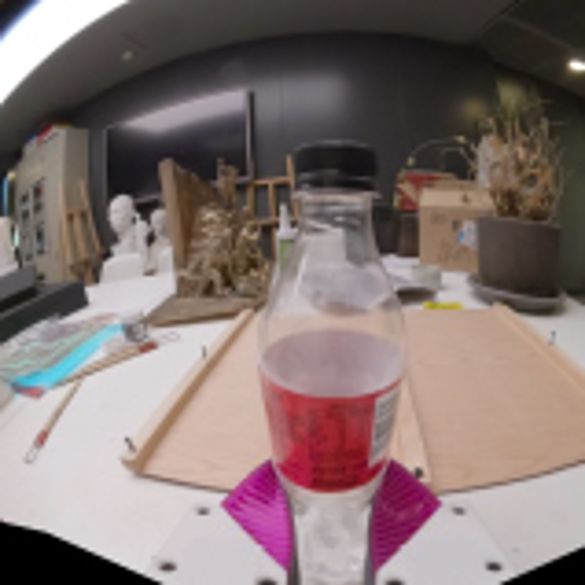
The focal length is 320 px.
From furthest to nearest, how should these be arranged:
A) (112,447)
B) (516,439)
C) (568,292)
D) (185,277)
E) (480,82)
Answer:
(568,292), (480,82), (185,277), (112,447), (516,439)

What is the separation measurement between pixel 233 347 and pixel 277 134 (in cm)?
240.4

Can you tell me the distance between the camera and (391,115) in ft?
7.715

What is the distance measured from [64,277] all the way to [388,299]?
118.18 inches

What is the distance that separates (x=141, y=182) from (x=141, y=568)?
9.776ft

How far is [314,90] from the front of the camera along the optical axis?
7.661 feet

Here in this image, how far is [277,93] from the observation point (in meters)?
2.365

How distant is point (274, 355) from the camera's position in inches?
3.46

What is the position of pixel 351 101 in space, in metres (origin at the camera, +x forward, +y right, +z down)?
(2.342, 0.434, -1.646)

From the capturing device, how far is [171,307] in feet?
2.392

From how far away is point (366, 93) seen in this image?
7.589 ft

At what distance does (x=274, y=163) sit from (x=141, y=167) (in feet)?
3.988

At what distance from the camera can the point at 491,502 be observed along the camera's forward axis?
7.07 inches

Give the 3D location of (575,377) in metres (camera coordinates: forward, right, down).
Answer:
(0.295, 0.380, 0.102)

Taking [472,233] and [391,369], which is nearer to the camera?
[391,369]

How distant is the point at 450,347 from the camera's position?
0.451 m

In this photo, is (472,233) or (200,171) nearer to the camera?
(472,233)

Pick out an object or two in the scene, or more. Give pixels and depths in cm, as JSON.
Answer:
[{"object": "white round table", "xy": [546, 513], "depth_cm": 14.5}, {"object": "potted dry plant", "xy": [520, 237], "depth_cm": 54.4}, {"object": "bottle", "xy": [332, 366], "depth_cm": 8.1}]
